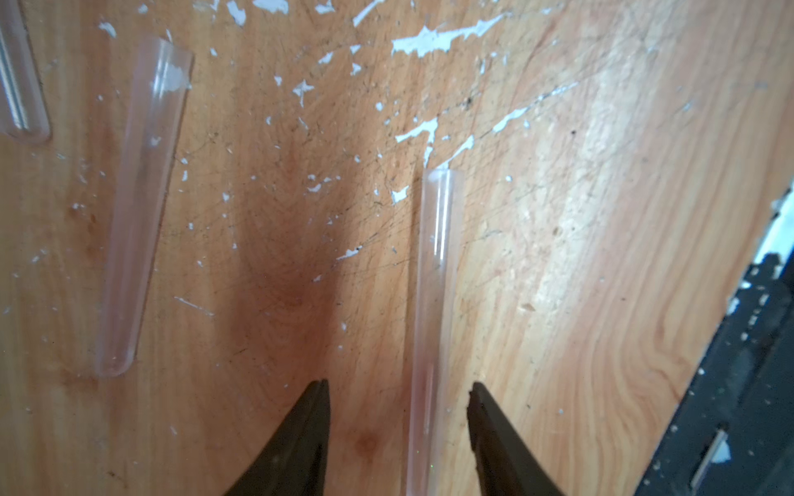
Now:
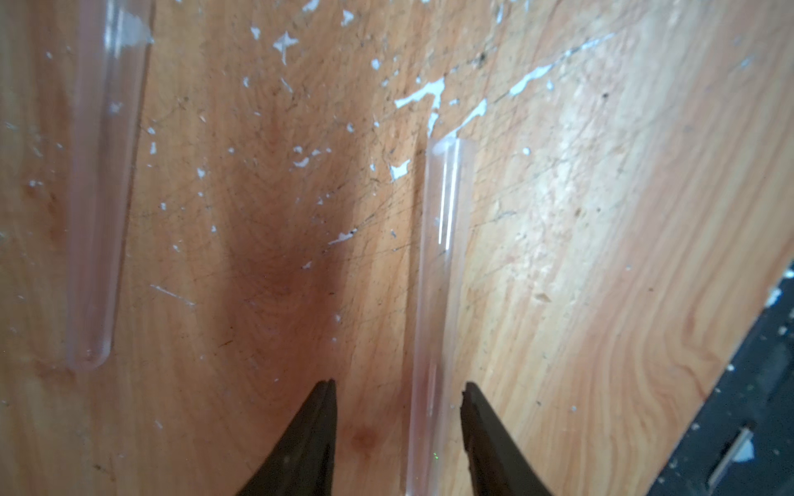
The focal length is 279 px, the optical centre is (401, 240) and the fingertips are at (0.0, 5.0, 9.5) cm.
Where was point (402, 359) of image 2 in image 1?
[402, 365]
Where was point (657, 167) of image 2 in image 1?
[621, 192]
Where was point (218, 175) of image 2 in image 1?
[241, 199]
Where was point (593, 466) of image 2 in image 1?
[581, 468]
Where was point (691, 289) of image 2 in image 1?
[658, 299]
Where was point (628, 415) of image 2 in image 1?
[611, 417]
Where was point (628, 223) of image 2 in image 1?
[600, 240]
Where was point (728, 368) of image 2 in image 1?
[698, 371]
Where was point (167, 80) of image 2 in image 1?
[200, 118]
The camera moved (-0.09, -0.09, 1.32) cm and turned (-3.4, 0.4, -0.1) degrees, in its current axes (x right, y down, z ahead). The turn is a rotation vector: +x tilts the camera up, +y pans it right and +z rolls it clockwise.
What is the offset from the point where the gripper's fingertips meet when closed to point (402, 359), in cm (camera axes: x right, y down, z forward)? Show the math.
Match in image 1: (402, 365)
Lens distortion: small, but non-square pixels can throw off triangulation
Estimated depth ≈ 11.2 cm
Right of the camera ≈ 0.0 cm
Down from the camera ≈ 4.5 cm
From the fingertips = (right, down, depth) − fingertips = (0.0, 4.5, 11.2) − (0.0, 5.0, 9.5) = (0.0, -0.5, 1.7) cm
Between the fingers? no
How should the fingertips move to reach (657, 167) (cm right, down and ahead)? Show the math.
Match in image 1: (621, 192)
Lens distortion: small
Without the rotation = (621, 192) rotated by (3.4, -0.4, 0.1) degrees = (621, 175)
Shift in x = 621 − 657 = -36 px
Pixels from centre = 621 − 401 = 220 px
Depth = (focal length × move right − pixels from centre × move ahead) ÷ shift = (279 × (-0.09) − 220 × 1.32) ÷ (-36) = (-25.11 − 290.4) ÷ (-36) = -315.51 ÷ (-36) = 8.8 cm
Right of the camera ≈ 8.0 cm
Down from the camera ≈ -2.1 cm
From the fingertips = (right, down, depth) − fingertips = (8.0, -2.1, 8.8) − (0.0, 5.0, 9.5) = (8.0, -7.1, -0.7) cm
Between the fingers? no
